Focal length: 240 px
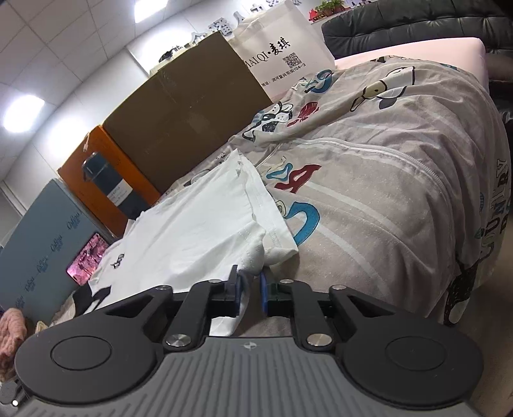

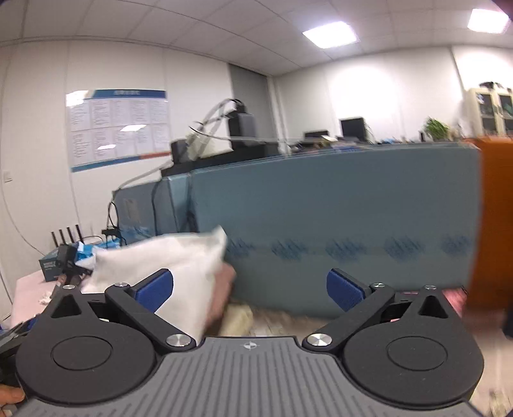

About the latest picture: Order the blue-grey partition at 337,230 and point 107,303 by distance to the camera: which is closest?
point 107,303
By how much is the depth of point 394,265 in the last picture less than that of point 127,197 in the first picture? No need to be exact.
0.26 meters
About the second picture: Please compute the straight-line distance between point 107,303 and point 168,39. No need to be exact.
2.99 meters
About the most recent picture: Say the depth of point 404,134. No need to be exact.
2.85 meters
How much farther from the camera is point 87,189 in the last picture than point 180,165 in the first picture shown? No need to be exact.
1.18 meters
